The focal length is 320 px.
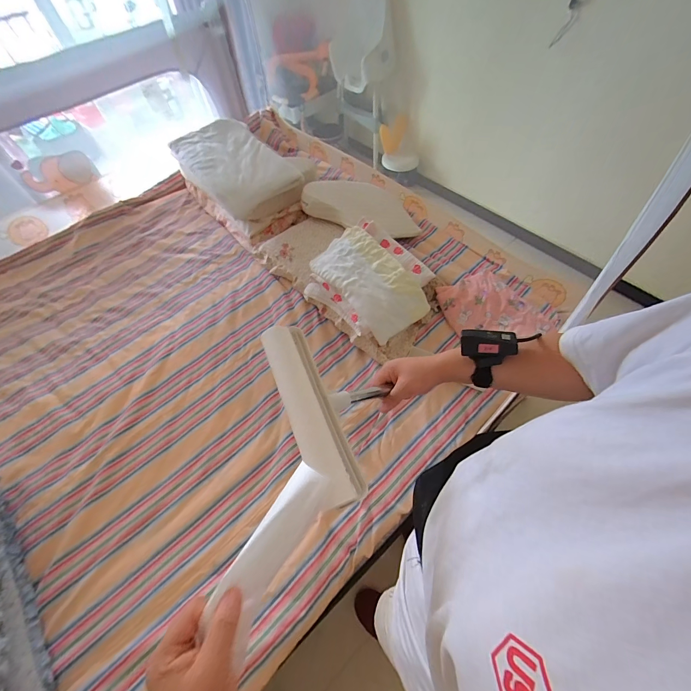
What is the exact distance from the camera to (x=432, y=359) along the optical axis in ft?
1.580

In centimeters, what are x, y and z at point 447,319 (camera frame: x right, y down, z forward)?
(35.5, -9.2, 109.8)

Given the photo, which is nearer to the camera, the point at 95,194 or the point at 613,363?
the point at 613,363

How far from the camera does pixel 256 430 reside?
0.952 m

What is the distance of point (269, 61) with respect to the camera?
2.127 m

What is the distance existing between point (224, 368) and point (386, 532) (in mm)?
692

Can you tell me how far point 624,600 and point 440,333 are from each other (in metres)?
0.945

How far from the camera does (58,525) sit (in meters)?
0.826

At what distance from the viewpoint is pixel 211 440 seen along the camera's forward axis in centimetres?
95.7

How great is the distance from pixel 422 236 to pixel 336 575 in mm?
1218

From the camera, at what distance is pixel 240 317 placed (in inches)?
46.38

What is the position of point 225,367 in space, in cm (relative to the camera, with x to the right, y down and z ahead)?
(-40.0, 7.4, 105.7)

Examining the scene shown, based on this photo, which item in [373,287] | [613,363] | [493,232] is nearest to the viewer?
[613,363]

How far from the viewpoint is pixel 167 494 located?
34.31 inches

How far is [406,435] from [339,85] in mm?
2485

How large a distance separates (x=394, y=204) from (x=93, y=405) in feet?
4.382

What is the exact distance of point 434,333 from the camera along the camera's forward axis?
1083mm

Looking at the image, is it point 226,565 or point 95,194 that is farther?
point 95,194

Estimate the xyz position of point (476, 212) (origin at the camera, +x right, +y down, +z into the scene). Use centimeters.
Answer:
(101.2, -102.9, 245.0)

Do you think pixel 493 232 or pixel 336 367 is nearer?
pixel 336 367

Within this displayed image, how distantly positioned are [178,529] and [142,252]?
115.0 cm

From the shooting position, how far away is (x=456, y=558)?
317 mm

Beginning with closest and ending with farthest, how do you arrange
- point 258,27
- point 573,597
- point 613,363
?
1. point 573,597
2. point 613,363
3. point 258,27
